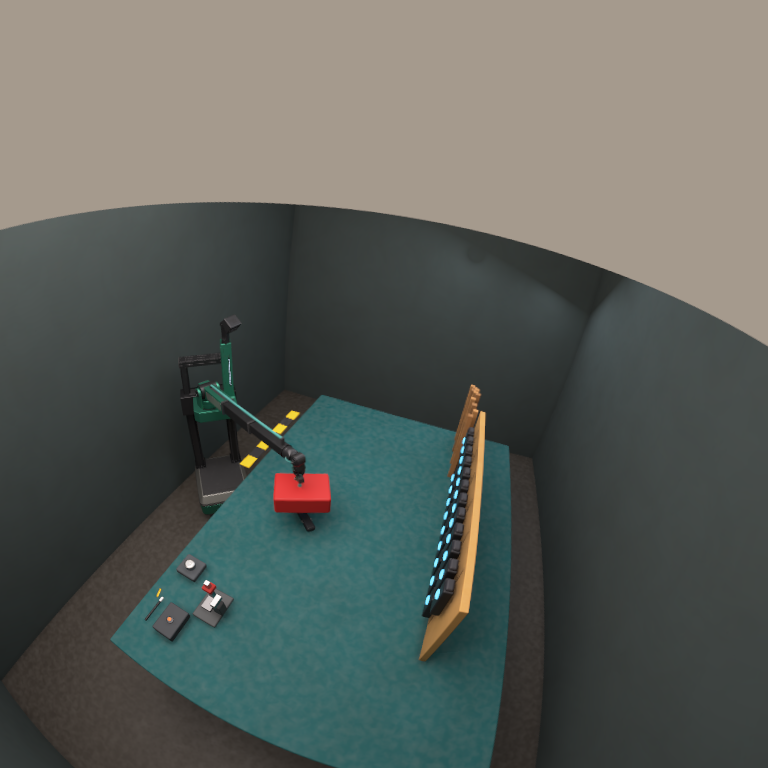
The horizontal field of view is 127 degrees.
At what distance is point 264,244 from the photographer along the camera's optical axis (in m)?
3.281

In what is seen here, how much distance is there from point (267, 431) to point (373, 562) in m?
0.967

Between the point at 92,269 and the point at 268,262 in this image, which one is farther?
the point at 268,262

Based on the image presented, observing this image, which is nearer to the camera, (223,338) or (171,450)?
(223,338)

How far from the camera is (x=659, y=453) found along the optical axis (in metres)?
1.538

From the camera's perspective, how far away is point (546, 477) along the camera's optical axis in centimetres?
339.9

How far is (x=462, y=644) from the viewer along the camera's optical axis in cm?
135.5

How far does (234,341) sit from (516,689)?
3937 mm

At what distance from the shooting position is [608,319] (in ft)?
8.866

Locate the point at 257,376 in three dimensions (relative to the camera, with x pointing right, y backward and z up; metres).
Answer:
(-1.507, -3.927, 0.089)

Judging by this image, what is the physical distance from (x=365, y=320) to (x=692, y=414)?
3370 millimetres

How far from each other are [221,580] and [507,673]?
2.044m

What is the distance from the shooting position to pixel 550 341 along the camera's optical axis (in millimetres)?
3477

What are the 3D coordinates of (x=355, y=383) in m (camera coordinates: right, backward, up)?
(-0.362, -4.378, 0.006)

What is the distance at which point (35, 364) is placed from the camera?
49.06 inches

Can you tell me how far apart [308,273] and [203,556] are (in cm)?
326.7

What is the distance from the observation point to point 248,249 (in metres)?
3.049

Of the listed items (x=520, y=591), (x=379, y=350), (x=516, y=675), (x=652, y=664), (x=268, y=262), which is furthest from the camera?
(x=379, y=350)

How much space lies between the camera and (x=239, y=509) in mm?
1922

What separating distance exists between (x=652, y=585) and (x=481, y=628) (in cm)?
93.8

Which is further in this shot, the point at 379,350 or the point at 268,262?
the point at 379,350

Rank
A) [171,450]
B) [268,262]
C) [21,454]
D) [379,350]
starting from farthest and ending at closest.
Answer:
1. [379,350]
2. [268,262]
3. [171,450]
4. [21,454]

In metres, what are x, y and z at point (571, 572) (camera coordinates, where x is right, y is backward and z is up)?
(1.432, -2.094, -1.439)
